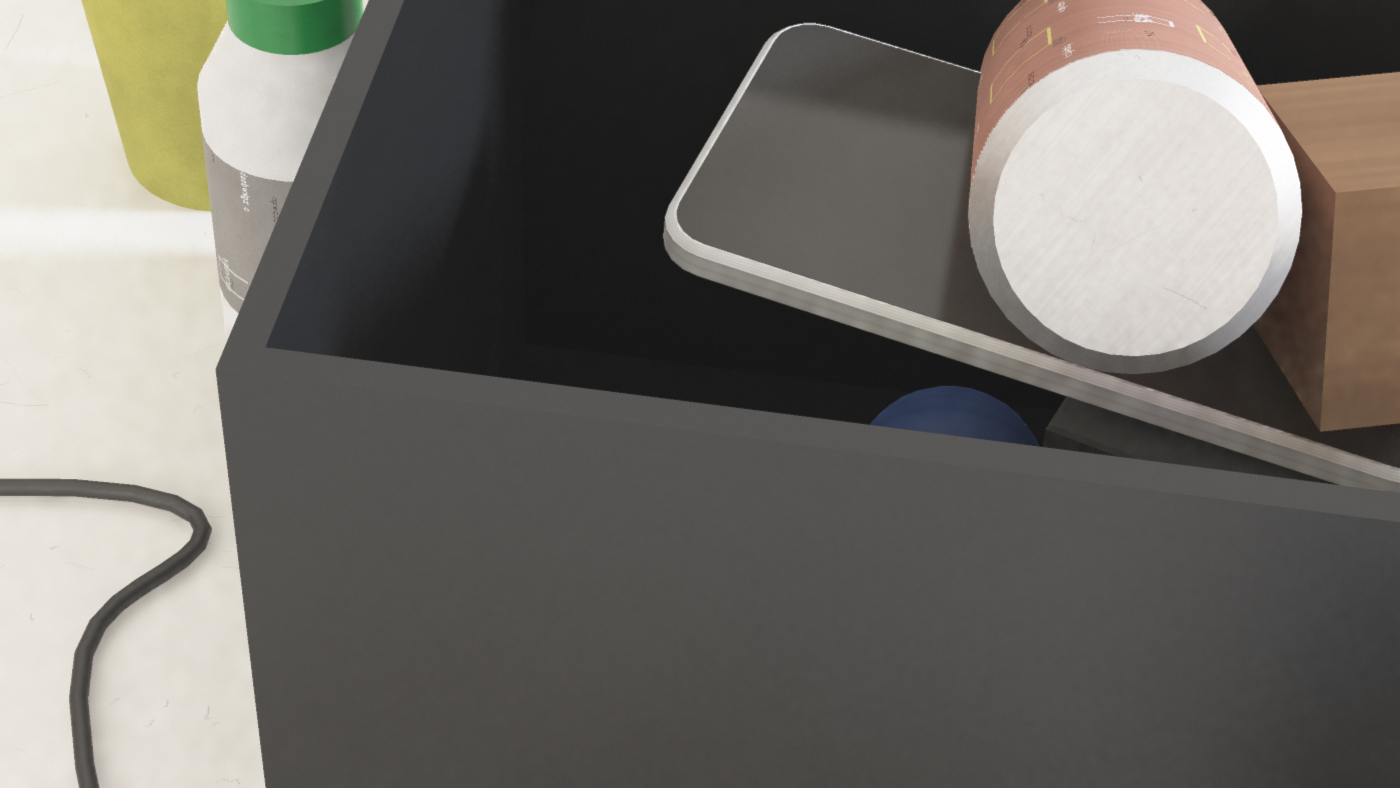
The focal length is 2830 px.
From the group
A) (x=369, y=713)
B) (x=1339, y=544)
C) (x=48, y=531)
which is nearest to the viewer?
(x=1339, y=544)

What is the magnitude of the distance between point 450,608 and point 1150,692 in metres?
0.11

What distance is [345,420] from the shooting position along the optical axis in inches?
16.79

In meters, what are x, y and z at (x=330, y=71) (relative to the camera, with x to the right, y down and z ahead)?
(-0.081, -0.071, 0.618)

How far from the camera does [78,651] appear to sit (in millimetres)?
601

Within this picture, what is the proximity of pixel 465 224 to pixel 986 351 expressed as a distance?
122mm

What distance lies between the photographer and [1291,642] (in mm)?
427

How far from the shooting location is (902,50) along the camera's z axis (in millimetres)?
568

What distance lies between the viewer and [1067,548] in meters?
0.42

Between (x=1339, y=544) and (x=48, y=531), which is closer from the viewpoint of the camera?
(x=1339, y=544)

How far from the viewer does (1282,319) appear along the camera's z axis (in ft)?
1.64

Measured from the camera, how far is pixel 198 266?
2.293 feet

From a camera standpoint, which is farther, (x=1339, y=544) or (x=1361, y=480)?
(x=1361, y=480)

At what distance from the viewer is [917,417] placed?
60.3 centimetres

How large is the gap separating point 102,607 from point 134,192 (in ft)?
0.48

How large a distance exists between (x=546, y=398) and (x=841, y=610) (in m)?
0.06

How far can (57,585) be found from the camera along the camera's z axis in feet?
2.03

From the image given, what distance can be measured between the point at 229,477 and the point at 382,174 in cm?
7.7

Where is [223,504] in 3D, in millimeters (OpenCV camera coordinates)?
(-108, 25, 639)

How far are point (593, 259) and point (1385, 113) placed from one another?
0.22 metres

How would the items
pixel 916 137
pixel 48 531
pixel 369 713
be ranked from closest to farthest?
pixel 369 713 < pixel 916 137 < pixel 48 531

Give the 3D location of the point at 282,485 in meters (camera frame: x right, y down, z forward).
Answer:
(-0.065, 0.014, 0.438)
